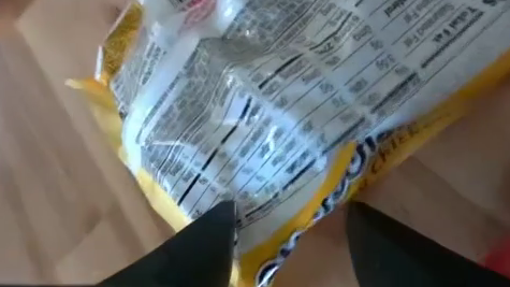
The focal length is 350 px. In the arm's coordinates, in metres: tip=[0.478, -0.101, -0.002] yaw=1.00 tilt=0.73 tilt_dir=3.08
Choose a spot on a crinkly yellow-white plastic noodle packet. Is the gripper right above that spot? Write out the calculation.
Crinkly yellow-white plastic noodle packet: at (326, 89)
Going straight down, the gripper lands at: (296, 218)
Gap right in the picture ≈ 0.015 m
Gap up in the picture ≈ 0.037 m
Picture right, in the arm's axes = (cos(yaw), sin(yaw)) = (cos(1.00), sin(1.00)) = (0.540, 0.841)
Picture up, in the arm's axes = (-sin(yaw), cos(yaw)) = (-0.841, 0.540)
Move = gap right × picture right + gap up × picture up = 0.015 × (0.540, 0.841) + 0.037 × (-0.841, 0.540) = (-0.023, 0.033) m
Goal = tip + move = (0.478, -0.101) + (-0.023, 0.033) = (0.455, -0.068) m
Distance to move = √((-0.023)² + 0.033²) = 0.040 m
Lined up (within 0.02 m)? 0.040 ≥ 0.02, so no
